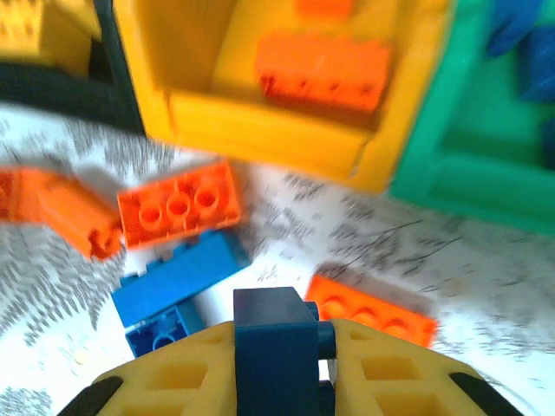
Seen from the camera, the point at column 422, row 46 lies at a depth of 4 inches.
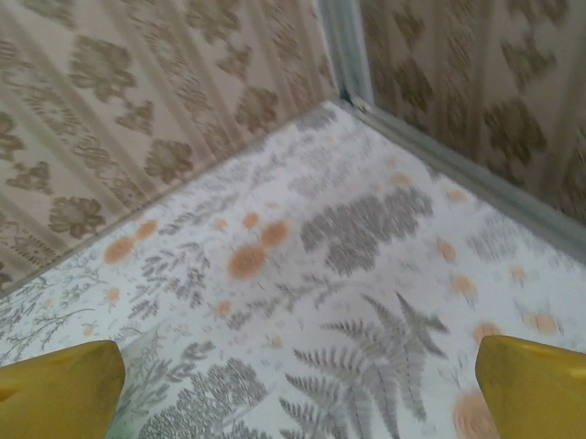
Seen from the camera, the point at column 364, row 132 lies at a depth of 17 inches.
